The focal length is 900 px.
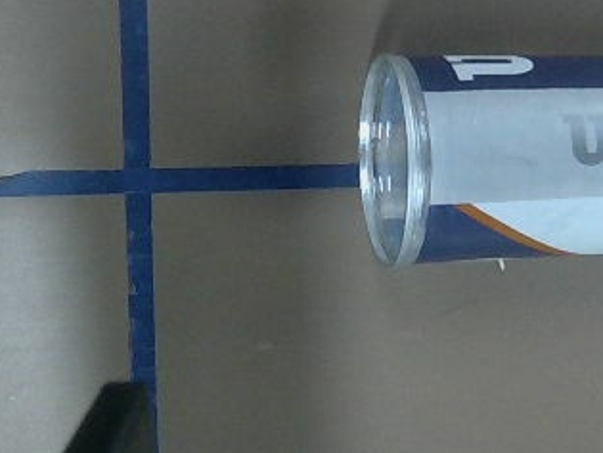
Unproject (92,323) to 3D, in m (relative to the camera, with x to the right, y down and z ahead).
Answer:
(-0.082, 0.038, 0.362)

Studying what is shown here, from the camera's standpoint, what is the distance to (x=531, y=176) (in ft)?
0.953

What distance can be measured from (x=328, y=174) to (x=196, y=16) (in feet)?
0.262

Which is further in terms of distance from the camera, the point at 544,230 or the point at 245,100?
the point at 245,100

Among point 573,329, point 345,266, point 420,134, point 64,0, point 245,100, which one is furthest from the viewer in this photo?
point 573,329

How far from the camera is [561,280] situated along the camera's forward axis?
1.272 ft

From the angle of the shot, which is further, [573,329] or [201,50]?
[573,329]

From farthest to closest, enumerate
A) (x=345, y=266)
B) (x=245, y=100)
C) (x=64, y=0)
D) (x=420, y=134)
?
(x=345, y=266) → (x=245, y=100) → (x=64, y=0) → (x=420, y=134)

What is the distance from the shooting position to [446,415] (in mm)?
401

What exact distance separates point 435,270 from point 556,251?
2.97 inches

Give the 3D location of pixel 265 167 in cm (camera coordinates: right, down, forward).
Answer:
(-1.4, -2.3, 35.1)

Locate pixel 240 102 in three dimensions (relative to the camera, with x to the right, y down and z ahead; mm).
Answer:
(-23, -47, 341)

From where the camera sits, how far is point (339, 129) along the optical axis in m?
0.350

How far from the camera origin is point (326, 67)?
1.120ft

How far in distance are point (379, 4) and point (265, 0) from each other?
0.044m

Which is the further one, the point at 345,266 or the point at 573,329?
the point at 573,329

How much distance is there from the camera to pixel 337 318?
0.377 meters

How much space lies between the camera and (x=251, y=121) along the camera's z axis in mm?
344

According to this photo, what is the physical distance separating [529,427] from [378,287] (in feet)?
0.341

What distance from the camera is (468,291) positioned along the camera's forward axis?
0.382 m

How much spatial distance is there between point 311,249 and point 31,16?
13.8 centimetres

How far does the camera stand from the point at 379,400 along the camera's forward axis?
1.290 feet
